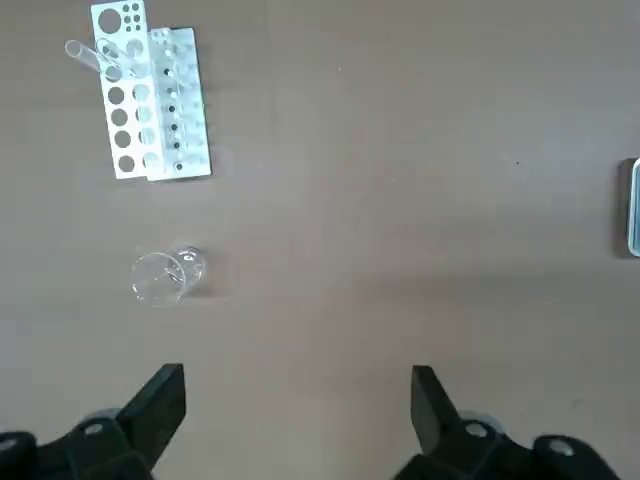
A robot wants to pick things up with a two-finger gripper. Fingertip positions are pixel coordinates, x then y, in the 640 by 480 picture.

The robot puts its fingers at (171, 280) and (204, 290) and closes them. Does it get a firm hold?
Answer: Yes

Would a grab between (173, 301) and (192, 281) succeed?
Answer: No

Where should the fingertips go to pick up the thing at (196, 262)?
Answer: [[165, 248], [204, 288]]

